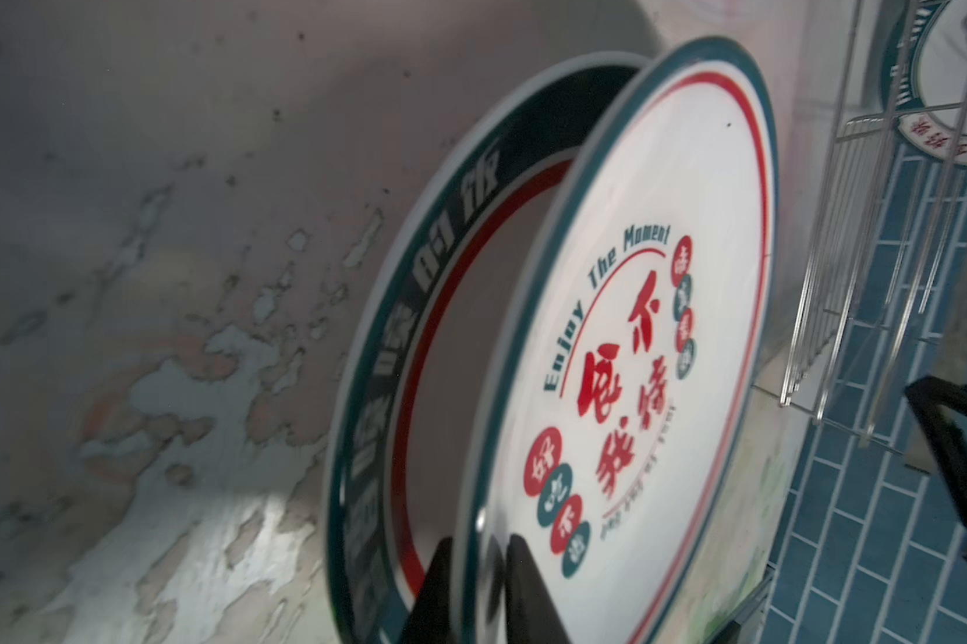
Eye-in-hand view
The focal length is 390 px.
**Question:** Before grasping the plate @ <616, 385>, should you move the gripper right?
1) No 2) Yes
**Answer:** 2)

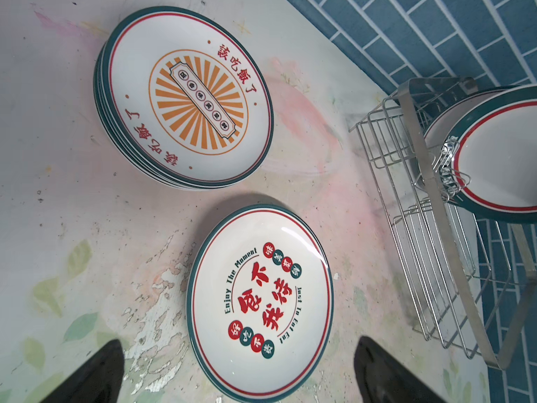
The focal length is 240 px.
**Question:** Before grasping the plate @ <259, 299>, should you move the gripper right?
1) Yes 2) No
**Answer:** 1)

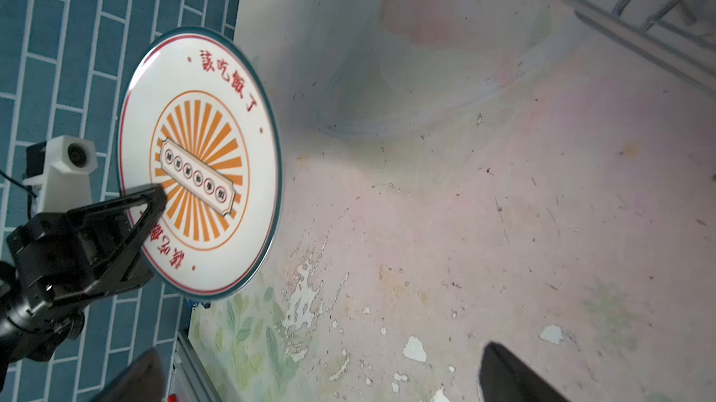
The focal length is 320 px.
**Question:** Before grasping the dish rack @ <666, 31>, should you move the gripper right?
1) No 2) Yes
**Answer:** 2)

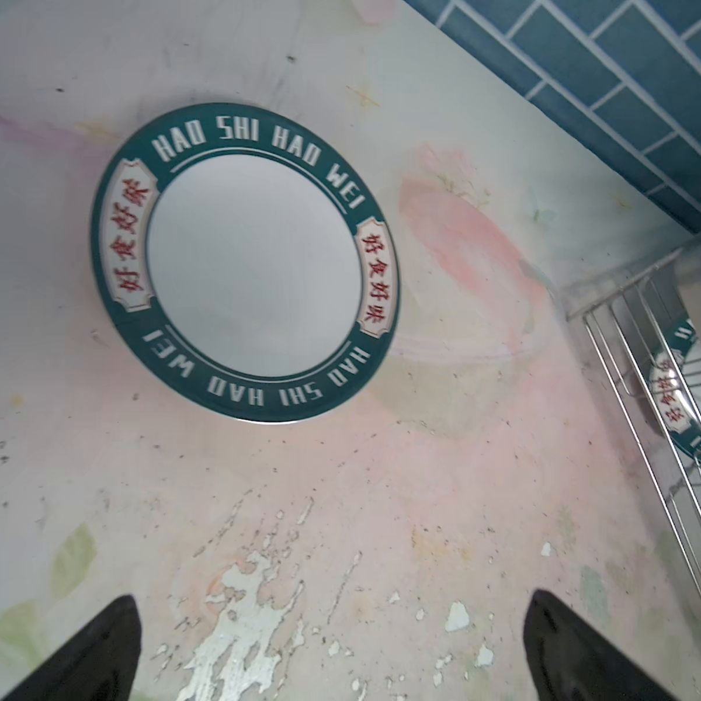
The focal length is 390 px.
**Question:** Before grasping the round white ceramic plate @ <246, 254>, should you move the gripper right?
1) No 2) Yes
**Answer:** 1)

